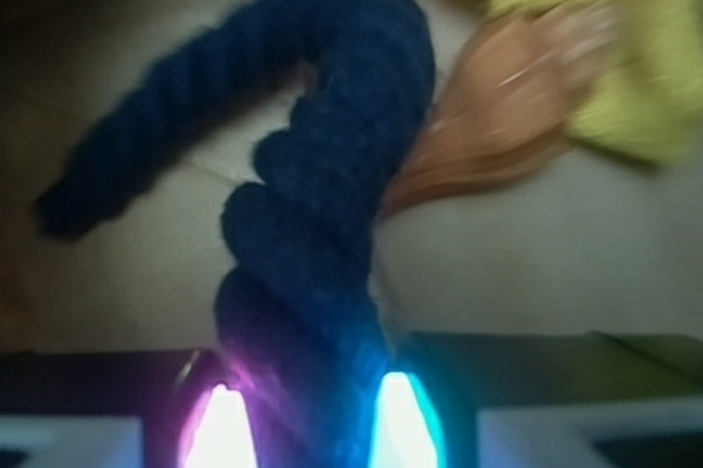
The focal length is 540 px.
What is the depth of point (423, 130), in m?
0.12
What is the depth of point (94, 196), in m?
0.14
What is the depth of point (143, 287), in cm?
14.2
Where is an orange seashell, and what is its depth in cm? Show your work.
Position in the image: (528, 70)
Endpoints: (448, 85), (565, 148)
Size in the image = √((565 − 448)² + (148 − 85)²) = 133 px
Actual size ≈ 2.8 cm
Depth = focal length × actual size / size in the image = 540 × 2.8 / 133 = 11.4 cm
